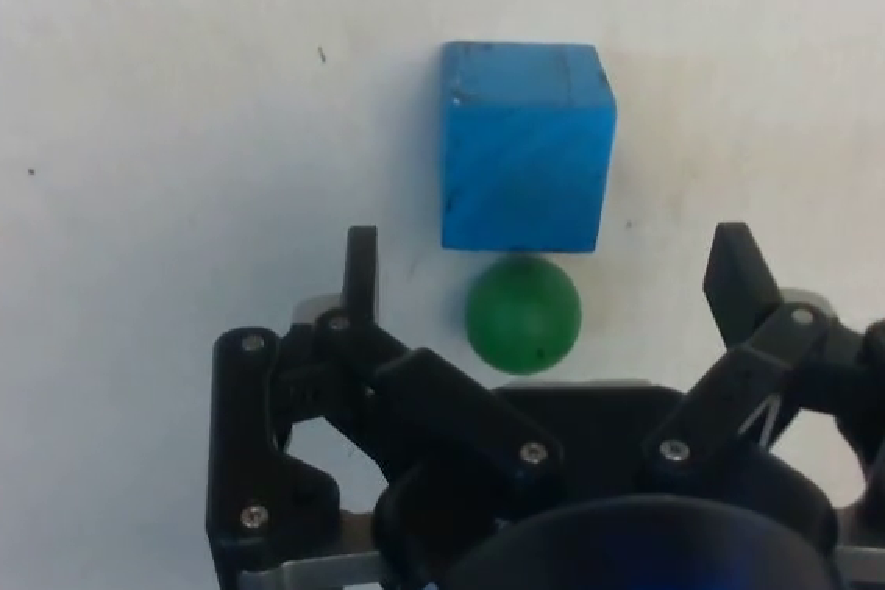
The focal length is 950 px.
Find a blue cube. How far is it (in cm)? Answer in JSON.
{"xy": [526, 147], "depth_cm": 27.3}
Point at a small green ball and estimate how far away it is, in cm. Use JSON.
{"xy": [523, 312], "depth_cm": 33.2}
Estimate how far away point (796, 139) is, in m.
0.331
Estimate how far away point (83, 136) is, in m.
0.329
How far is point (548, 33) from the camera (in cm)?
30.7
